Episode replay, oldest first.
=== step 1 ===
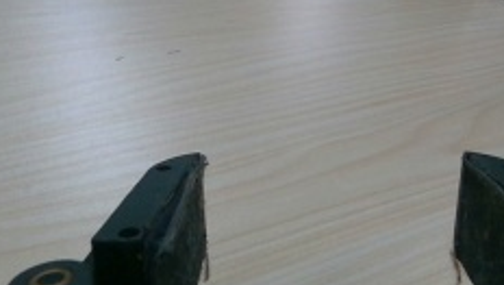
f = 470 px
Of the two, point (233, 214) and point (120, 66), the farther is point (120, 66).
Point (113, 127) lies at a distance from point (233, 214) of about 0.084 m.
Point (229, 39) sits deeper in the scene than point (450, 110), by 0.066 m.
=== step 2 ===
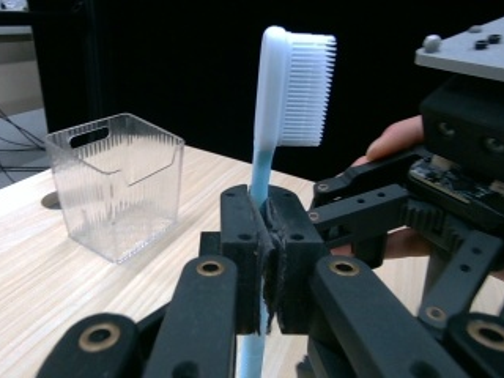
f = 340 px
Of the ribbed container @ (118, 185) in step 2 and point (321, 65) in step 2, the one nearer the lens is point (321, 65) in step 2.
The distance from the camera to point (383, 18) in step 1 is 0.366 m.
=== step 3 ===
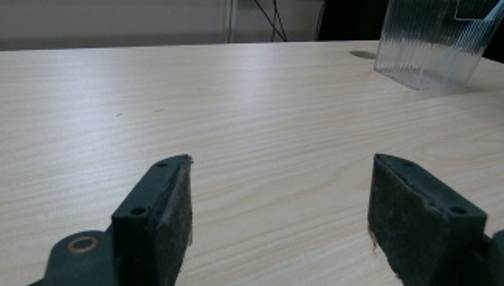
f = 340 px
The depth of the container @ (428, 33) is 0.380 m.
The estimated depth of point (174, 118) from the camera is 0.282 m.
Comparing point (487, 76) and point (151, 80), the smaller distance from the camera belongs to point (151, 80).
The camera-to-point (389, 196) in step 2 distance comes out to 0.168 m.
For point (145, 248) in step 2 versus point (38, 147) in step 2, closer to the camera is point (145, 248) in step 2.
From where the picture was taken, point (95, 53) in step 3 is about 0.405 m away.
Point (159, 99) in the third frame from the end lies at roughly 0.256 m from the camera.
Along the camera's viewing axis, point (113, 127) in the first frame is 0.233 m out.
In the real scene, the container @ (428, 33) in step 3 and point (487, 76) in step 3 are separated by 0.203 m, point to point.
